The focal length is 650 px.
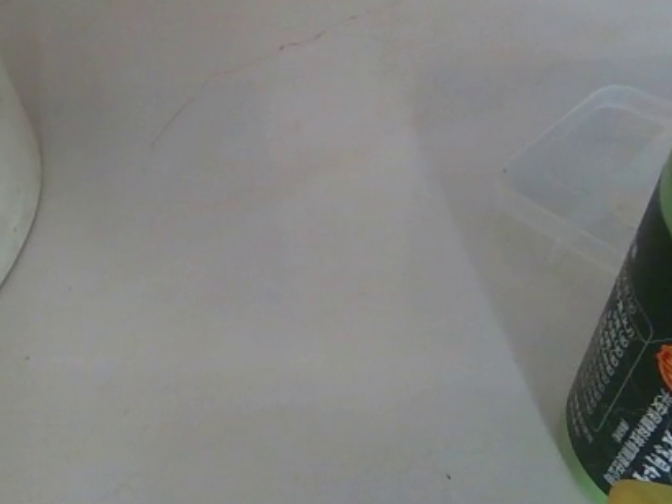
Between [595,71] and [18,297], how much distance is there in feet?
0.770

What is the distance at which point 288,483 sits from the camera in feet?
0.528

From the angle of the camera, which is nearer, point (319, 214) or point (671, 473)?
point (671, 473)

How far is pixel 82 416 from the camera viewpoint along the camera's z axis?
0.177 metres

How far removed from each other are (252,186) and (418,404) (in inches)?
4.10

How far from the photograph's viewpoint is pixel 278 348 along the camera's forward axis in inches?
7.41

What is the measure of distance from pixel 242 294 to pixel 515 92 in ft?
0.455

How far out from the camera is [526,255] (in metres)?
0.206

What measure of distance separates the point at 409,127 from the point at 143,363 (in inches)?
5.27

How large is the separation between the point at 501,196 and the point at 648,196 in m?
0.046

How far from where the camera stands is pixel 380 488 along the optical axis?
6.25 inches

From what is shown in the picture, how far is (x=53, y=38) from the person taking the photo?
32.0 cm

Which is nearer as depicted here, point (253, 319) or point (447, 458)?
point (447, 458)

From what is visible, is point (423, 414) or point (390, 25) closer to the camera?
point (423, 414)

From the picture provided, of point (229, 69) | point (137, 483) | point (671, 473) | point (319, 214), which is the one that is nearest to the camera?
point (671, 473)

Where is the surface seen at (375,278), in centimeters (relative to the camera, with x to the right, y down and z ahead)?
(1.2, 0.8, 20.4)

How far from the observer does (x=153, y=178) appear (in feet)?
0.798

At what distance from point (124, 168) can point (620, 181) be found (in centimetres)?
17.9

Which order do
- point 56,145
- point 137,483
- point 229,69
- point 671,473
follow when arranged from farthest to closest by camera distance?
point 229,69
point 56,145
point 137,483
point 671,473

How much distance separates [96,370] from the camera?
187 mm

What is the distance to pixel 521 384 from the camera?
176 mm

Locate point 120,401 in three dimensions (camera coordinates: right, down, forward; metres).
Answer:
(-0.062, 0.043, 0.179)

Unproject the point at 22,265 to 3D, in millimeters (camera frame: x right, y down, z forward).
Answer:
(-110, 4, 217)
